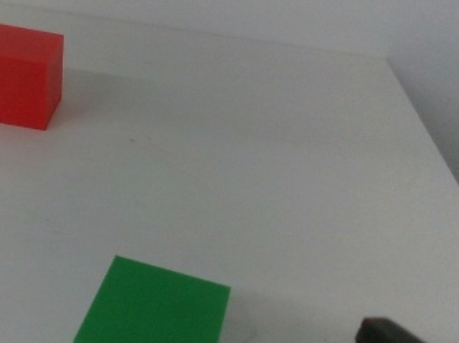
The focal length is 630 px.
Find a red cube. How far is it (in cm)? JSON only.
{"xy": [14, 53], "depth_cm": 41.8}
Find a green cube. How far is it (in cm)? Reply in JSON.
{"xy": [146, 338], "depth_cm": 23.5}
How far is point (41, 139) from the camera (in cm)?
43.3
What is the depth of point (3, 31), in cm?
44.7
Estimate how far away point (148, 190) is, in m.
0.401
